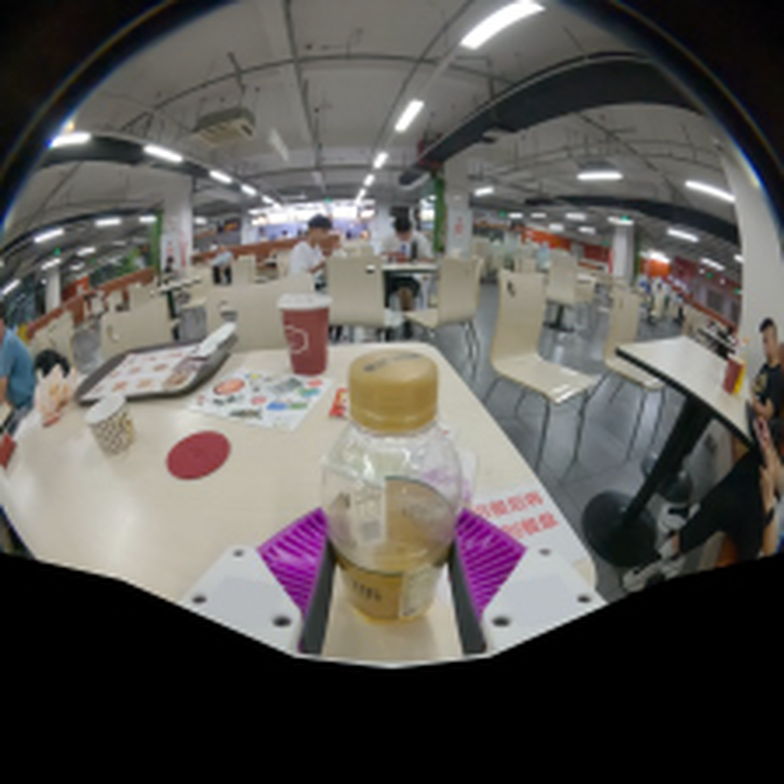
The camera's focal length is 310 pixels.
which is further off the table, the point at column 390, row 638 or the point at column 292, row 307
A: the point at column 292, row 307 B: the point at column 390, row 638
A
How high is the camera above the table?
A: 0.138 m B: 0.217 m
B
